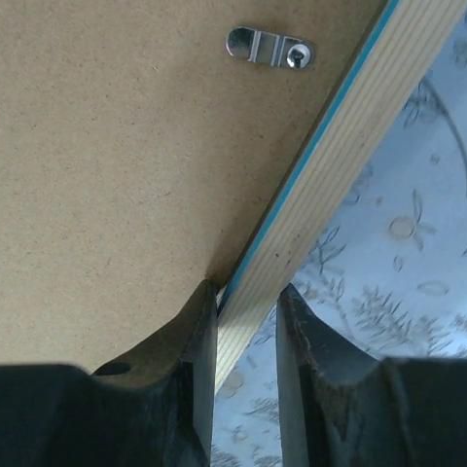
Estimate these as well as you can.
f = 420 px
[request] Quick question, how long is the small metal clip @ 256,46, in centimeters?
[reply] 2.3 cm
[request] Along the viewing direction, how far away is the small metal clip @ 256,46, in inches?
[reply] 4.1 in
